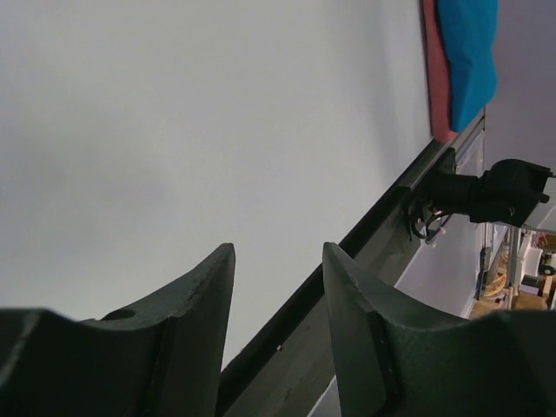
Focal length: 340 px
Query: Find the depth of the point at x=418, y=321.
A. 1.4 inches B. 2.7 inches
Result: B
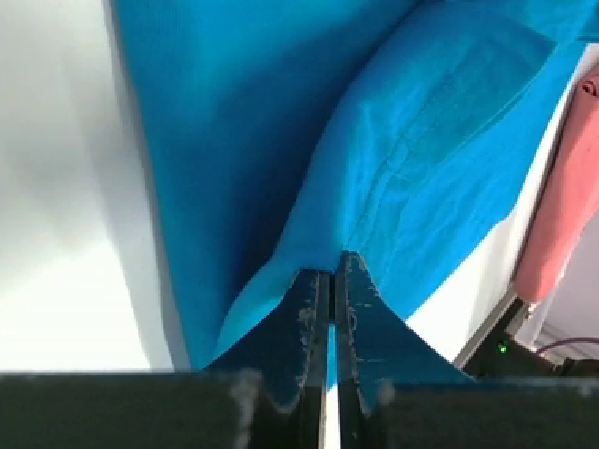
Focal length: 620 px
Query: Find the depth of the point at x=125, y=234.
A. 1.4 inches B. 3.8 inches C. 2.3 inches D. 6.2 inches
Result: D
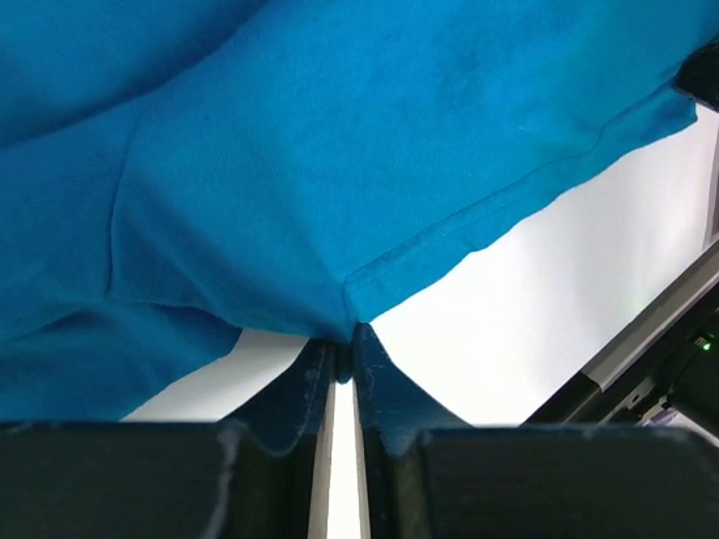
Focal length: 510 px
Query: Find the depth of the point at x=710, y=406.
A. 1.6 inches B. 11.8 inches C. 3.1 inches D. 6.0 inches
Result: B
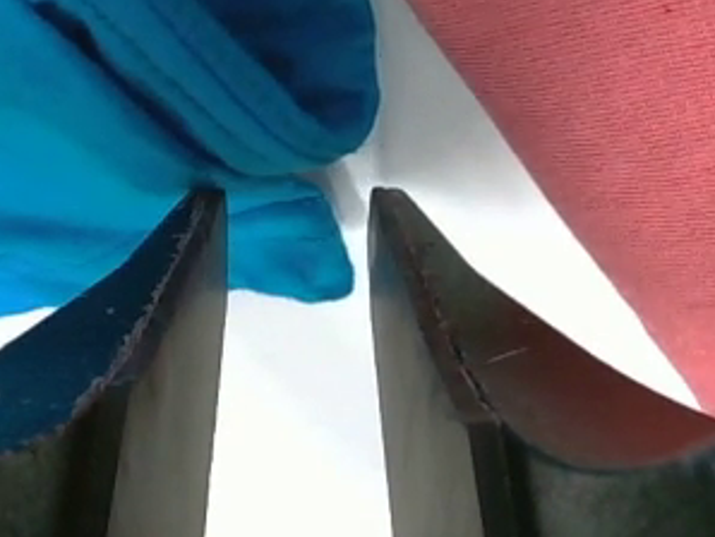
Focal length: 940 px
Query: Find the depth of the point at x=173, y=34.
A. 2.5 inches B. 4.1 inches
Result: B
